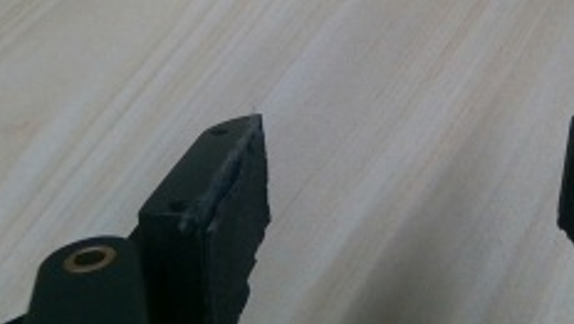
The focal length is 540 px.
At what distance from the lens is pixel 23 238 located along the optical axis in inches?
6.03

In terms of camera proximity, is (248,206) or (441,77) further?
(441,77)

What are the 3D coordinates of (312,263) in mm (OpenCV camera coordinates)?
(7, 26, 142)

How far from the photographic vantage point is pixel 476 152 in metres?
0.15

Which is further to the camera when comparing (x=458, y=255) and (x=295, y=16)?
(x=295, y=16)

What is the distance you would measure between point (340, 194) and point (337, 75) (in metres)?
0.04

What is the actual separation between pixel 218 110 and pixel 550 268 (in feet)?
0.33

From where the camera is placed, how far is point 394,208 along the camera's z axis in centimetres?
14.4

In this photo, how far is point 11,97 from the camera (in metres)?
0.17

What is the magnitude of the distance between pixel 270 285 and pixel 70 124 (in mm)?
75

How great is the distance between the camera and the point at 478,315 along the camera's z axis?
13.2 cm

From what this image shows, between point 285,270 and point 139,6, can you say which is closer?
point 285,270

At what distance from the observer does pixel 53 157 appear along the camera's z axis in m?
0.16

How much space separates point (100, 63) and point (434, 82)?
0.10m

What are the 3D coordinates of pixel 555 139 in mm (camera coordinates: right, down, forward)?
(78, -6, 146)

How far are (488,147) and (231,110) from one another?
75mm

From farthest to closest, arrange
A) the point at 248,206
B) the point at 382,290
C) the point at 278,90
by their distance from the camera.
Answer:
the point at 278,90 > the point at 382,290 > the point at 248,206

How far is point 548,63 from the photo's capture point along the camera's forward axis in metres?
0.15

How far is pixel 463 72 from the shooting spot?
0.16 metres

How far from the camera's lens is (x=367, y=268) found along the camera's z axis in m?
0.14

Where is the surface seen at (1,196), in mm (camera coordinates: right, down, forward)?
(-76, 9, 158)

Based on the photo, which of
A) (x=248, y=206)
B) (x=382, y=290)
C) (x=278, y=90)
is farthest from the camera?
(x=278, y=90)
